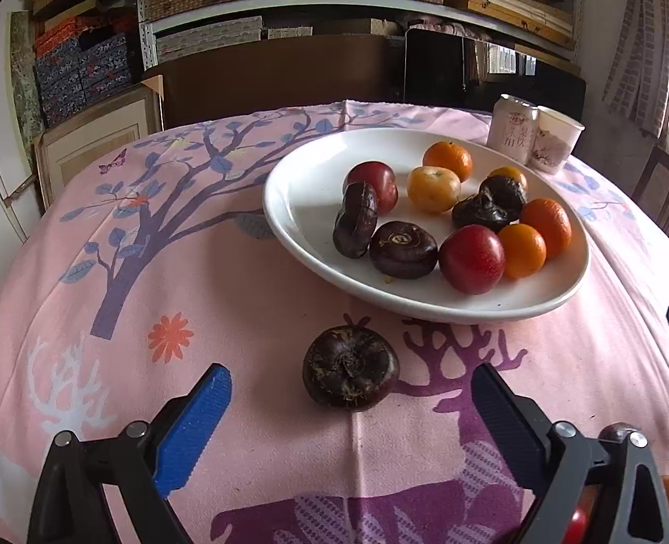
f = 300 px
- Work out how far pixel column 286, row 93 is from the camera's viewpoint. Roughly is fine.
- 0.91 m.
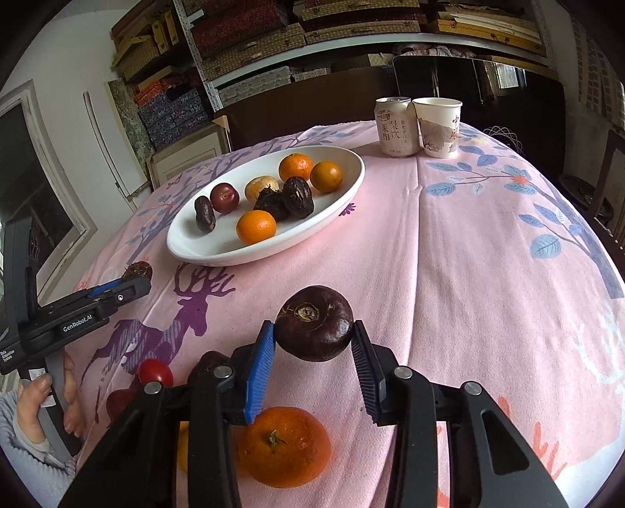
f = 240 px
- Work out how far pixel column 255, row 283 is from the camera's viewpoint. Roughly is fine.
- 0.21 m.
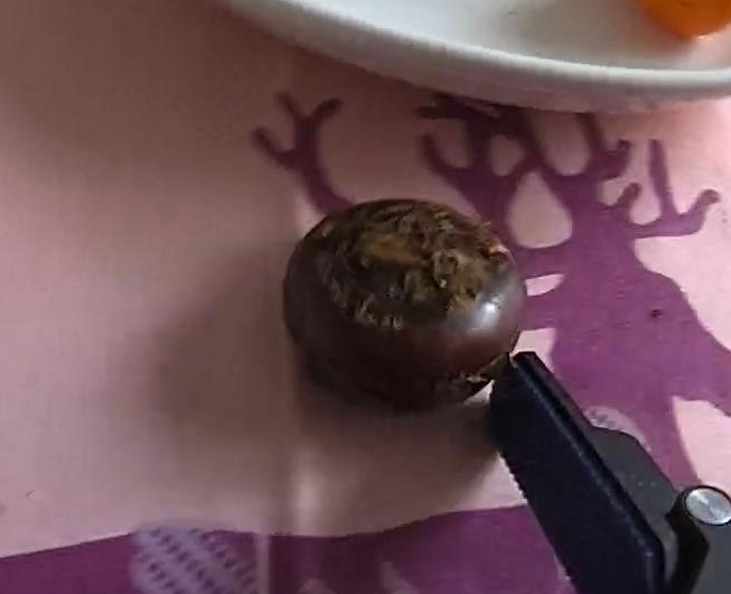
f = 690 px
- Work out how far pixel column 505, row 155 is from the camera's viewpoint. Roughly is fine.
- 0.15 m.
